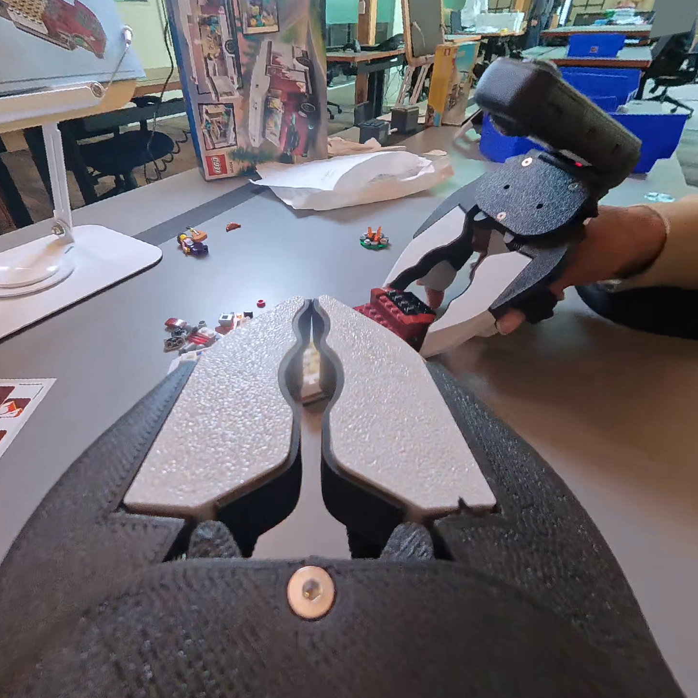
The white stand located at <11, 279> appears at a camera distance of 33.8 cm.
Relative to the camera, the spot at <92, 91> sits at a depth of 31.2 cm.
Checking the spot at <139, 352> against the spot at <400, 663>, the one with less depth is the spot at <400, 663>.
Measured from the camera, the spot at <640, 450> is 25.0 cm away.
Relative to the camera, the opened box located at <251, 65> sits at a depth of 53.5 cm.
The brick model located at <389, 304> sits 28.7 cm from the camera.
